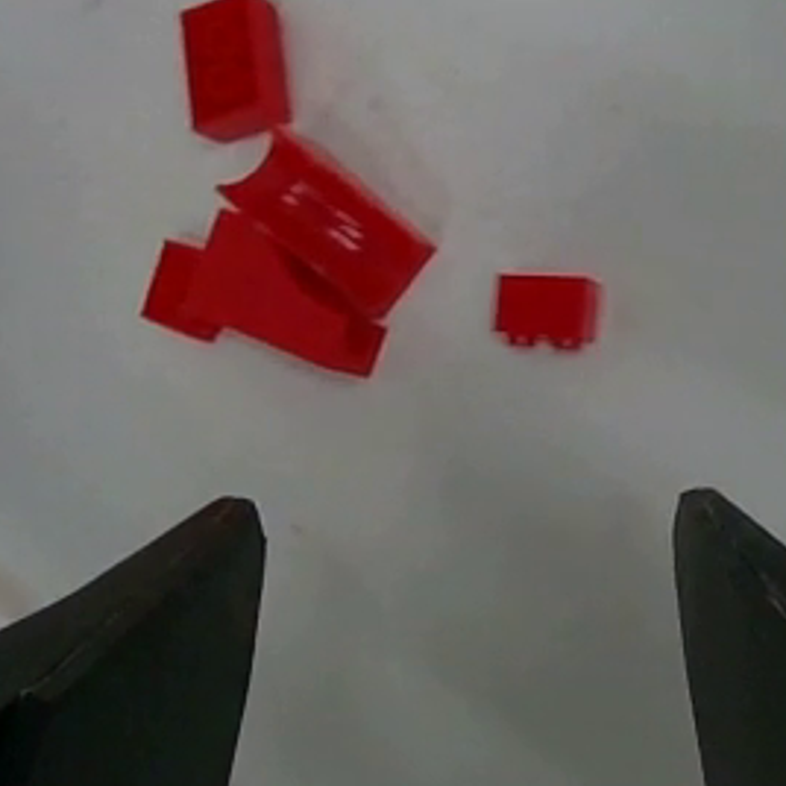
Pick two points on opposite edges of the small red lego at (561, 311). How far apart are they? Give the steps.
Actual size: about 1.7 cm
Endpoints: (497, 308), (597, 313)
Size in the image = sqrt((597 - 497)^2 + (313 - 308)^2) = 100 px
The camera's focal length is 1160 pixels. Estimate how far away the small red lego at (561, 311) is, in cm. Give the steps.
Distance from the camera = focal length * actual size / size in the image = 1160 * 1.7 / 100 = 19.7 cm
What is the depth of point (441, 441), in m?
0.198
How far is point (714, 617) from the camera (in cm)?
12.4
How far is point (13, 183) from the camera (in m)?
0.238
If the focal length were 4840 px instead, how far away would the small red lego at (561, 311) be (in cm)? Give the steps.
Distance from the camera = focal length * actual size / size in the image = 4840 * 1.7 / 100 = 82.3 cm
